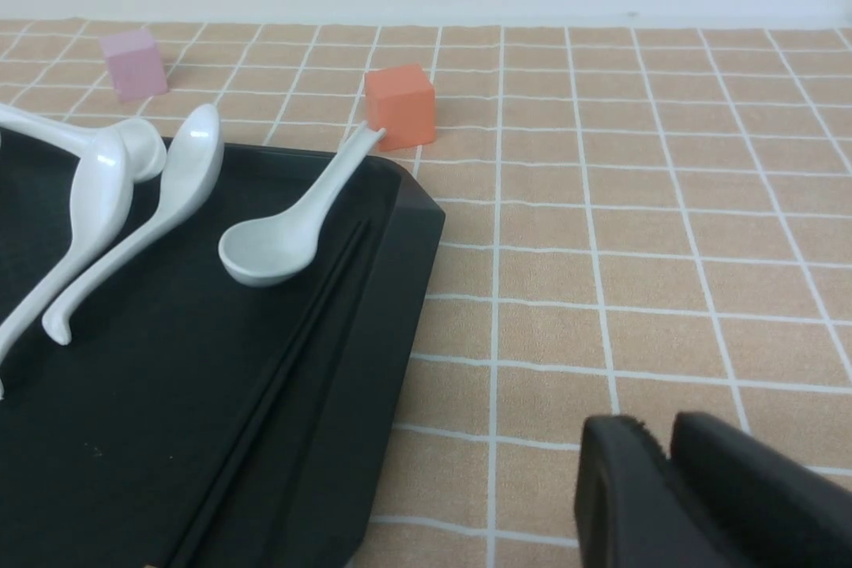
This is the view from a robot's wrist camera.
Operator: Give your best guess for how wide the pink cube seen at [132, 64] is. Use cm. No need to be exact.
Robot: 4
Operator: 3 centimeters of clearance, enough for the orange cube seen at [401, 103]? (yes/no)
Robot: No
Operator: What distance separates the brown tablecloth seen at [635, 261] from the camera, in cm? No need to be exact.
Robot: 35
Operator: Which has the lower depth value, the pink cube seen at [132, 64] or the black tray seen at [390, 316]?
Robot: black tray
Operator: The orange cube seen at [401, 103] is how far from the black tray seen at [390, 316], in cm? No need to be exact.
Robot: 18
